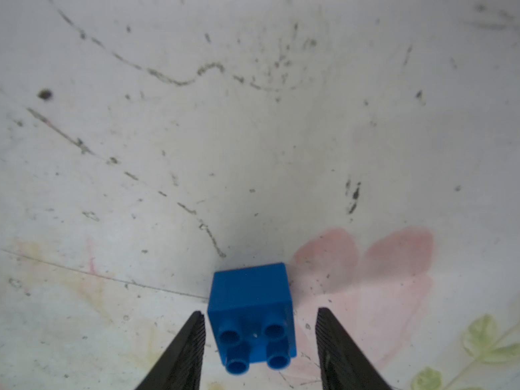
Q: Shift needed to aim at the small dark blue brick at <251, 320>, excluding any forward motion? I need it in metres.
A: left: 0.003 m, then up: 0.008 m
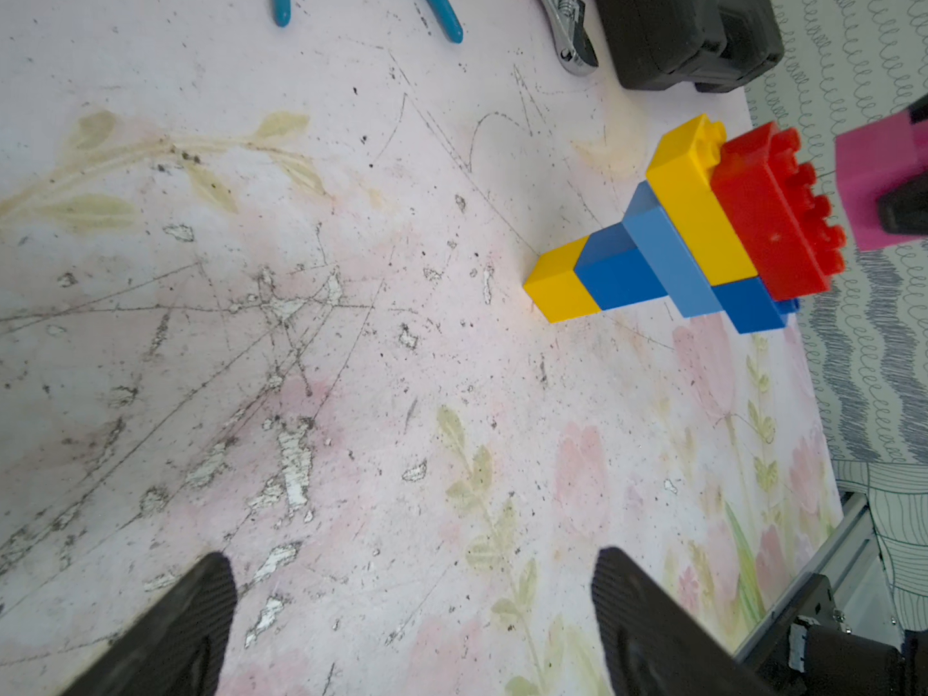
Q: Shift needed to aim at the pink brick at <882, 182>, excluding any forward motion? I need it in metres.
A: right: 0.159 m, then up: 0.064 m
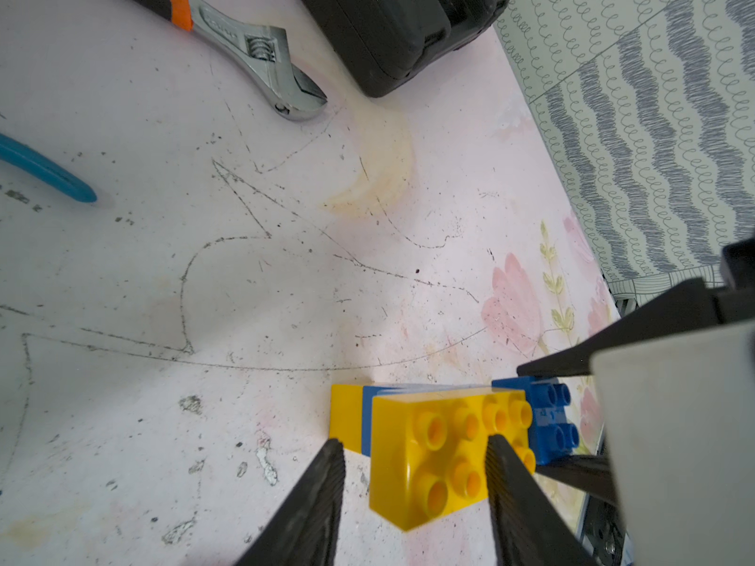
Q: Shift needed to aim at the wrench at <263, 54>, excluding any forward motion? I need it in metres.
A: left: 0.098 m, then up: 0.115 m
